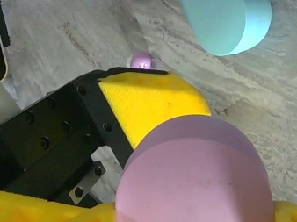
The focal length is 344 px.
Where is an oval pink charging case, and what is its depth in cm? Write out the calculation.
Location: (195, 219)
Opposite edges: (116, 209), (273, 209)
Size in pixels = 273 - 116 = 157 px
Real size ≈ 3.8 cm
Depth = focal length × real size / size in pixels = 344 × 3.8 / 157 = 8.3 cm
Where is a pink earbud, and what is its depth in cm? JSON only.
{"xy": [140, 60], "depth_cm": 25.8}
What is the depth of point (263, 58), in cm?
18.2
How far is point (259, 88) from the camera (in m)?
0.189
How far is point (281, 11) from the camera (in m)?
0.167
